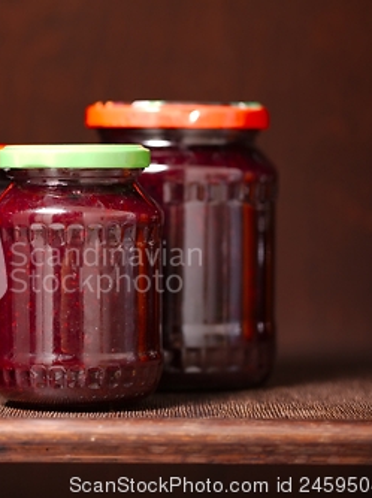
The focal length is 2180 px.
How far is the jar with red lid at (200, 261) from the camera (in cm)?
101.2
